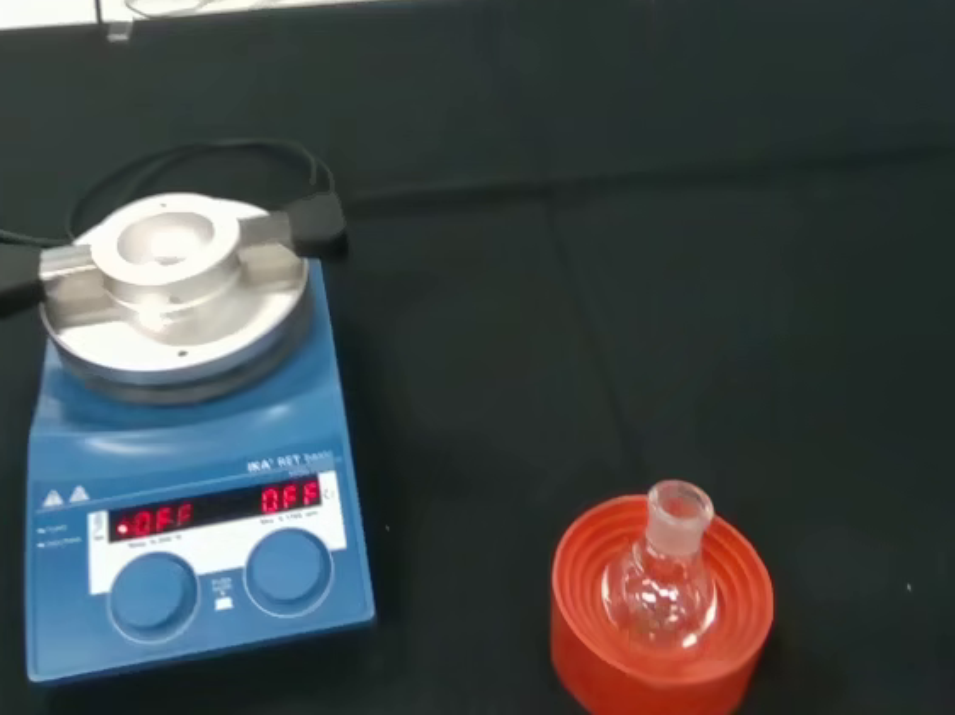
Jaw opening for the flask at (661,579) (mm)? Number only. 45
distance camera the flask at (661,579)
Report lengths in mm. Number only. 449
